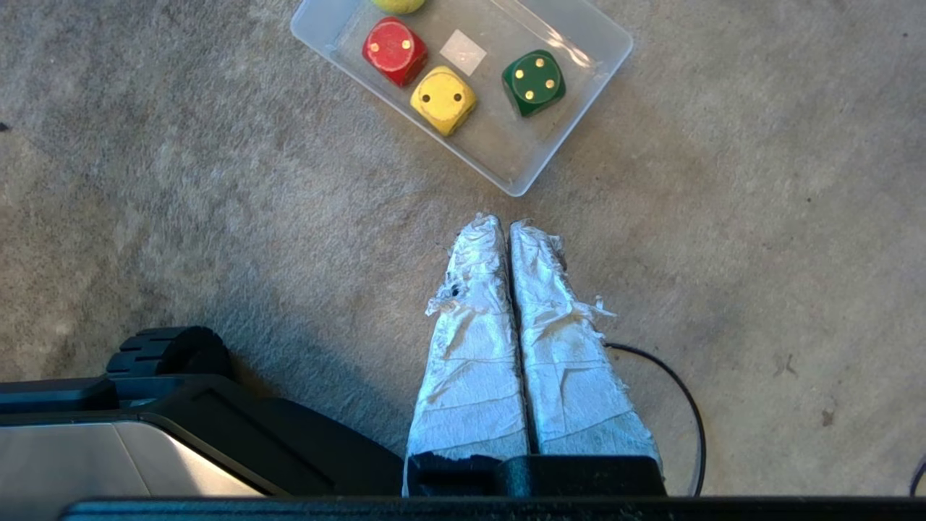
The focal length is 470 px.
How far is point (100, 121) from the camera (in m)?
0.514
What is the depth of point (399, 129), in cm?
50.4
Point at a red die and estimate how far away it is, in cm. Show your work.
Pixel: (393, 45)
Opposite edges: (379, 70), (412, 31)
Size in the image = sqrt((412 - 379)^2 + (70 - 31)^2) = 51 px
Real size: about 4.8 cm
Distance from the camera = focal length * real size / size in the image = 470 * 4.8 / 51 = 44.2 cm
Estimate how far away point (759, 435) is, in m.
0.546
